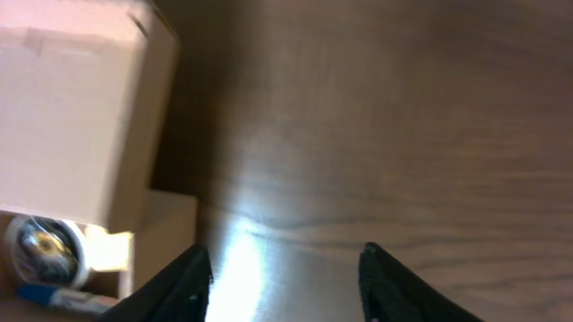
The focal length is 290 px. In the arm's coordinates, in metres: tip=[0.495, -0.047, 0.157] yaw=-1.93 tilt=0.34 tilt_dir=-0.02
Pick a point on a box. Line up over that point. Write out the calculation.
Box: pixel (88, 50)
Where the gripper would land: (307, 178)
Gap right in the image ≈ -0.145 m
Gap up in the image ≈ 0.096 m
Image right, in the arm's axes = (cos(yaw), sin(yaw)) = (cos(-1.93), sin(-1.93)) = (-0.352, -0.936)
Image up, in the arm's axes = (-sin(yaw), cos(yaw)) = (0.936, -0.352)
Move = gap right × image right + gap up × image up = -0.145 × (-0.352, -0.936) + 0.096 × (0.936, -0.352) = (0.141, 0.102) m
Target = tip + move = (0.495, -0.047) + (0.141, 0.102) = (0.636, 0.055) m
Distance to move = √(0.141² + 0.102²) = 0.174 m
Lined up before moving (within 0.02 m)? 0.174 ≥ 0.02, so no
